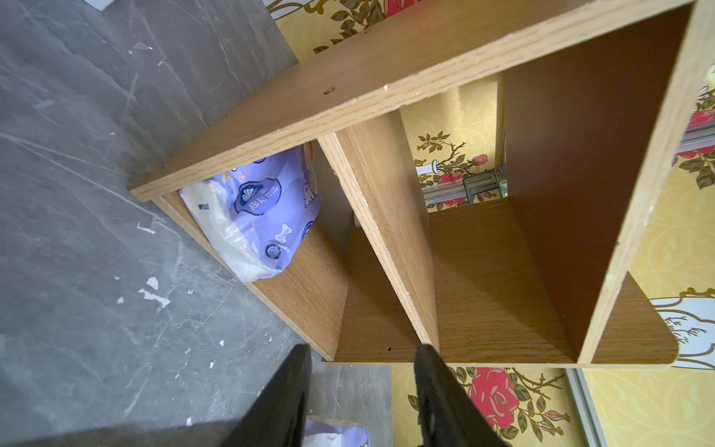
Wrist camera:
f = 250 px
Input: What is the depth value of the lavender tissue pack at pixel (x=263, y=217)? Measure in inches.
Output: 8.6 in
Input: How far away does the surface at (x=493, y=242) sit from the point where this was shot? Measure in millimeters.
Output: 397 mm
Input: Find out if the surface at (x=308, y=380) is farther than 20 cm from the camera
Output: no
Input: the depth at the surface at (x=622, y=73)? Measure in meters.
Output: 0.122 m
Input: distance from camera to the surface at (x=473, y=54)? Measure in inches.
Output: 4.0 in
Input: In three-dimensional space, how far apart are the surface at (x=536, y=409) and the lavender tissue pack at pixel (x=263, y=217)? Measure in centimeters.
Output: 70.4 cm
